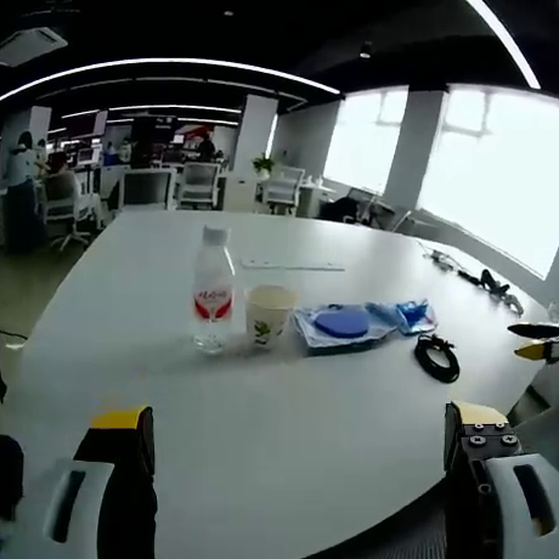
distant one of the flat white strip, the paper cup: the flat white strip
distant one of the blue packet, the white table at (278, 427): the blue packet
